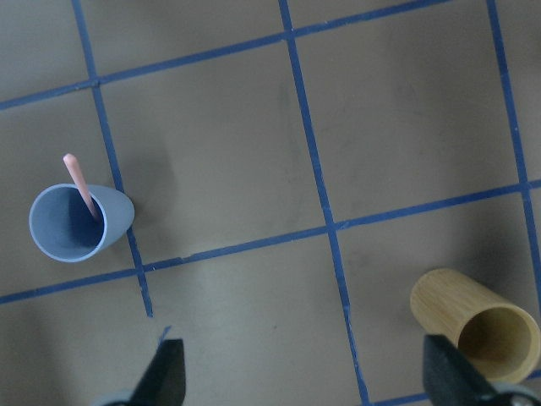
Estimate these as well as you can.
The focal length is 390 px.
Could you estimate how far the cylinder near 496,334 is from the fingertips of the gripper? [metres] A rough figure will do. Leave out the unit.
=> 0.33
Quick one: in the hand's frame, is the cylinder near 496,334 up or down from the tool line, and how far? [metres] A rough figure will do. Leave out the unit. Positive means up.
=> -0.10
